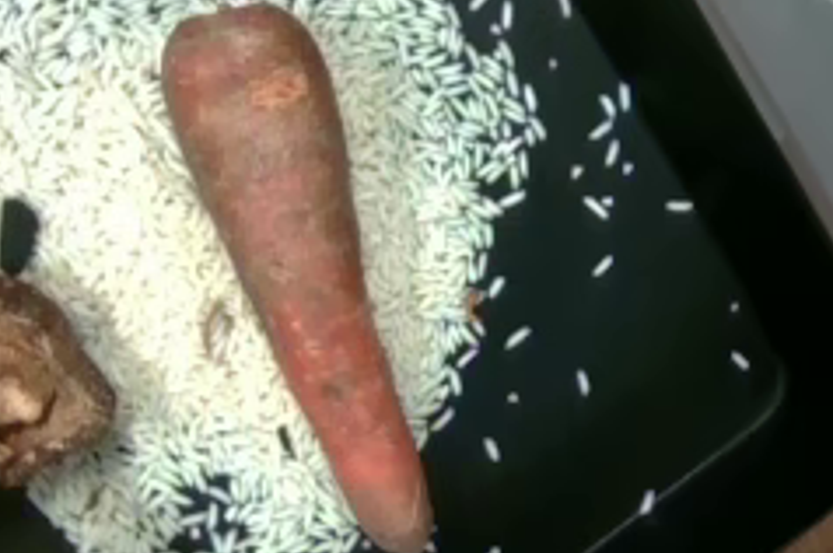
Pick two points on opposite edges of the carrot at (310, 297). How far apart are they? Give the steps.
Physical size ≈ 12.0 cm
Opposite edges: (225, 13), (385, 546)
Size in the image = √((385 - 225)² + (546 - 13)²) = 556 px
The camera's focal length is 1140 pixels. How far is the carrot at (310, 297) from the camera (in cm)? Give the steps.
Depth = focal length · physical size / size in the image = 1140 · 12.0 / 556 = 24.6 cm
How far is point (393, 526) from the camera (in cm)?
25.4
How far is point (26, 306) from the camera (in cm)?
23.4
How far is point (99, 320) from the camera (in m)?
0.249
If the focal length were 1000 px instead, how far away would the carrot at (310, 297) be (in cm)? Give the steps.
Depth = focal length · physical size / size in the image = 1000 · 12.0 / 556 = 21.6 cm
